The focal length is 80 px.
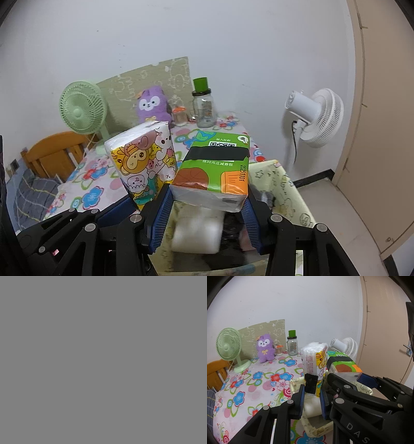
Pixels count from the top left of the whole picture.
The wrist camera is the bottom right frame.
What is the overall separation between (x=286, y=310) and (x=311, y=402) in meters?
0.665

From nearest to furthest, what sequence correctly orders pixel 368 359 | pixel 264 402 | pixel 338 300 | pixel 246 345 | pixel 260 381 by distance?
pixel 264 402 → pixel 260 381 → pixel 246 345 → pixel 338 300 → pixel 368 359

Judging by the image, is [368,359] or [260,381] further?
[368,359]

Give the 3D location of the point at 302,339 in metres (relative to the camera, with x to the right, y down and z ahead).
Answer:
(-0.079, -0.246, 0.705)

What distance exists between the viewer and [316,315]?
63.4 cm

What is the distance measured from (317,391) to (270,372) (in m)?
0.380

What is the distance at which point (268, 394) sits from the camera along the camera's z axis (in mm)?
277

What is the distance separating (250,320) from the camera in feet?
1.349

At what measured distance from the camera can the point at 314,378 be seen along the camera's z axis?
96mm

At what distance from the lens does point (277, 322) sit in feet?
1.743

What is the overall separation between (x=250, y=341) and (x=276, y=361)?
1.030 ft

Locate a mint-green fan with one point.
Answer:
(228, 345)

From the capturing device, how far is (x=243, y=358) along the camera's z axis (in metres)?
0.515

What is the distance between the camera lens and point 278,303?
17.52 inches

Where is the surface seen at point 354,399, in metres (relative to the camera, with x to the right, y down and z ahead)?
(0.039, 0.029, 0.059)

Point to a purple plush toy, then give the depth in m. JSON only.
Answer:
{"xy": [265, 348], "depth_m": 0.483}

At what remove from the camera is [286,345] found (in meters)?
0.664

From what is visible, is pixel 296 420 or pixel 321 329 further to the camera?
pixel 321 329

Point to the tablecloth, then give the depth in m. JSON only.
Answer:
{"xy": [249, 382], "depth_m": 0.327}
